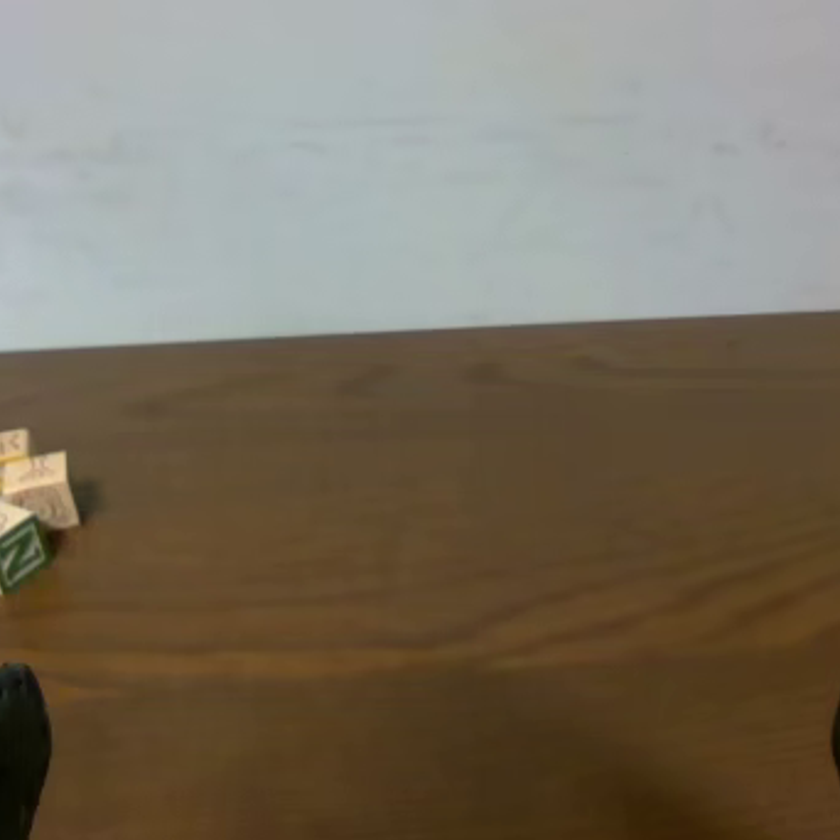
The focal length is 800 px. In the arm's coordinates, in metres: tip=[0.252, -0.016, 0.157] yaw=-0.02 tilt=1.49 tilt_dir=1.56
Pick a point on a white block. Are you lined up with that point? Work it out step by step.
White block: pixel (35, 487)
Going straight down, the gripper lands: below the picture
Gap right in the picture ≈ -0.199 m
Gap up in the picture ≈ 0.260 m
Picture right, in the arm's axes = (cos(yaw), sin(yaw)) = (cos(-0.02), sin(-0.02)) = (1.000, -0.020)
Picture up, in the arm's axes = (-sin(yaw), cos(yaw)) = (0.020, 1.000)
Move = gap right × picture right + gap up × picture up = -0.199 × (1.000, -0.020) + 0.260 × (0.020, 1.000) = (-0.194, 0.264) m
New position = tip + move = (0.252, -0.016) + (-0.194, 0.264) = (0.058, 0.248) m
Distance to move = √((-0.194)² + 0.264²) = 0.328 m
Lined up (within 0.02 m)? 0.328 ≥ 0.02, so no
